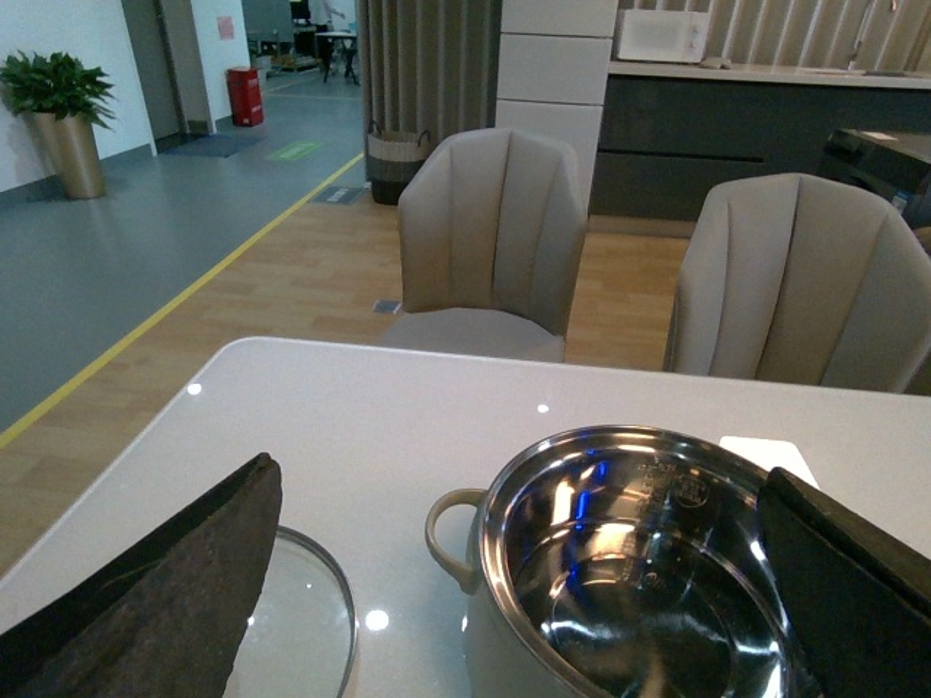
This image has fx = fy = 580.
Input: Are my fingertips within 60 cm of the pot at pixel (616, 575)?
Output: yes
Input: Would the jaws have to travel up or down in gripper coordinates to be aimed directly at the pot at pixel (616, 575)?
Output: down
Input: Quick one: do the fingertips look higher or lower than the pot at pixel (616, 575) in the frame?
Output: higher
